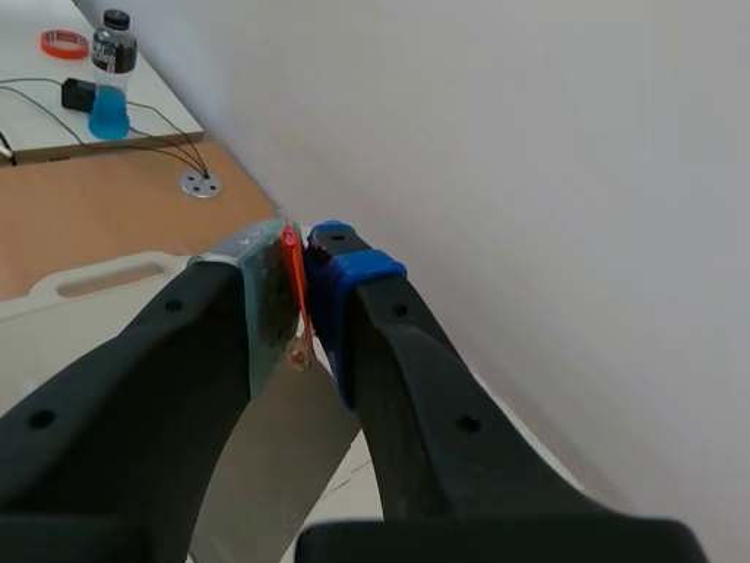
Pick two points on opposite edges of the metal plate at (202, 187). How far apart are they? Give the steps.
Physical size ≈ 7.6 cm
Edges: (179, 181), (223, 188)
Size in the image = √((223 − 179)² + (188 − 181)²) = 45 px
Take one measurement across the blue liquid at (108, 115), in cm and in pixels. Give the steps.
Physical size ≈ 9.2 cm
Edges: (108, 87), (108, 139)
Size in the image = 139 − 87 = 52 px
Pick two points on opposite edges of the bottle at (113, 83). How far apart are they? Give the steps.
Physical size ≈ 22.6 cm
Edges: (111, 139), (116, 11)
Size in the image = √((116 − 111)² + (139 − 11)²) = 128 px
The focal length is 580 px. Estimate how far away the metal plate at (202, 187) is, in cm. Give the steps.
Distance from the camera = focal length × physical size / size in the image = 580 × 7.6 / 45 = 98.0 cm
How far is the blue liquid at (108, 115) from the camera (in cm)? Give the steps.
Distance from the camera = focal length × physical size / size in the image = 580 × 9.2 / 52 = 102.6 cm
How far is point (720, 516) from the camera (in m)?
0.576
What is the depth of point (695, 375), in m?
0.564
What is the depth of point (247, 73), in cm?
100.8
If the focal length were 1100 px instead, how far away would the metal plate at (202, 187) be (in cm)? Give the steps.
Distance from the camera = focal length × physical size / size in the image = 1100 × 7.6 / 45 = 185.8 cm
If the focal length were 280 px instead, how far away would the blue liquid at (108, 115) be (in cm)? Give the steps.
Distance from the camera = focal length × physical size / size in the image = 280 × 9.2 / 52 = 49.5 cm
